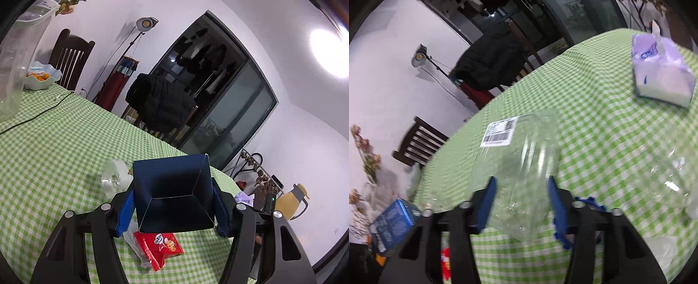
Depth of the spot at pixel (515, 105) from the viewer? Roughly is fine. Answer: about 0.33 metres
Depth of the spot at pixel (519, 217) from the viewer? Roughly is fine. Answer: about 0.16 metres
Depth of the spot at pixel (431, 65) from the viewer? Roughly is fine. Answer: about 1.09 metres
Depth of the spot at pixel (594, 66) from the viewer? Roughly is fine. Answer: about 0.23 metres
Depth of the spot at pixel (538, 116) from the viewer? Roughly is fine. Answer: about 0.25 metres
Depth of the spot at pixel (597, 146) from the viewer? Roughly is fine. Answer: about 0.15 metres
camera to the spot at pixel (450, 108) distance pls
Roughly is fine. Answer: about 1.39 metres
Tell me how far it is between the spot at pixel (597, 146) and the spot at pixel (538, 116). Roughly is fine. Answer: about 0.13 metres
